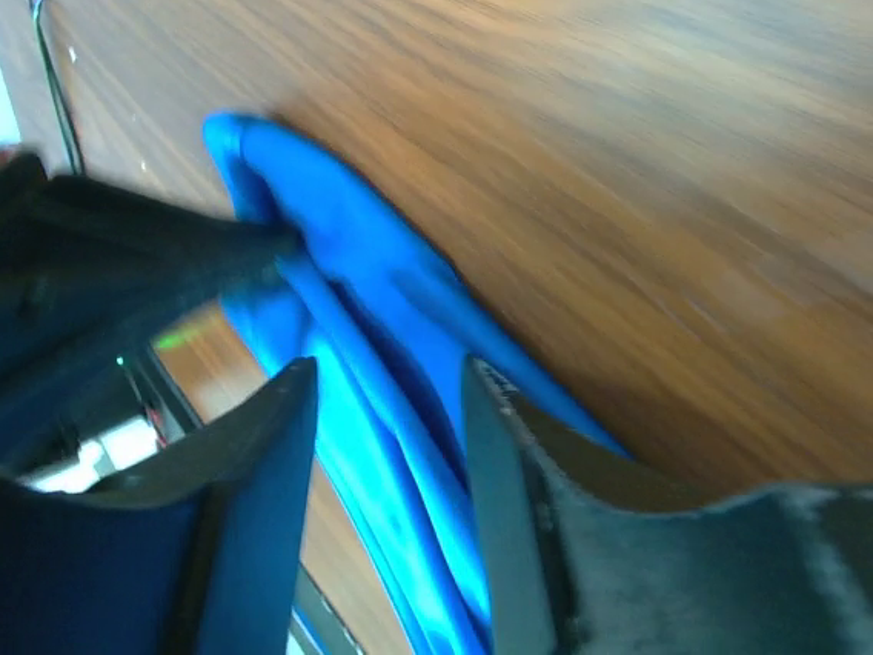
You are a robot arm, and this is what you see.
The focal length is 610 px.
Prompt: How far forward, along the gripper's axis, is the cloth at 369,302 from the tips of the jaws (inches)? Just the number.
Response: 1

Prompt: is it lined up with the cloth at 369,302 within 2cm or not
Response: Yes.

